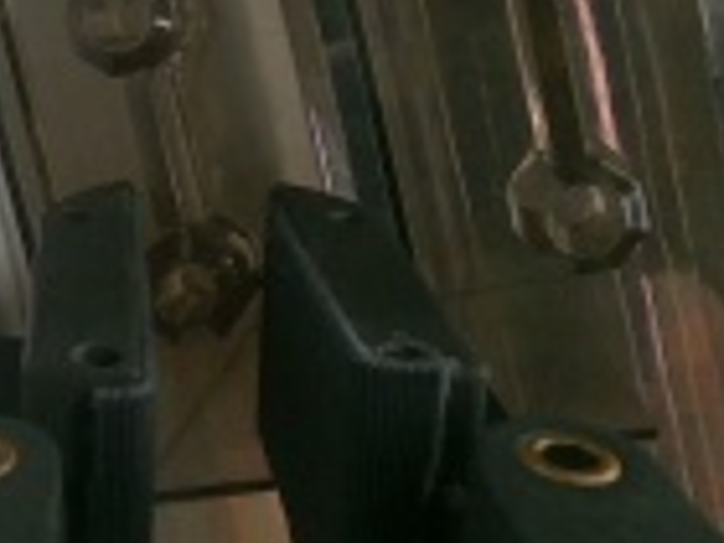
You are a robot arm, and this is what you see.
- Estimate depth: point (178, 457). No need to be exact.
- 4 inches
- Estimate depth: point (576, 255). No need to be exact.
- 4 inches
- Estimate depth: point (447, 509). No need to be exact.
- 3 inches
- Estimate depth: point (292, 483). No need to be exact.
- 3 inches
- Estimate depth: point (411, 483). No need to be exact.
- 3 inches
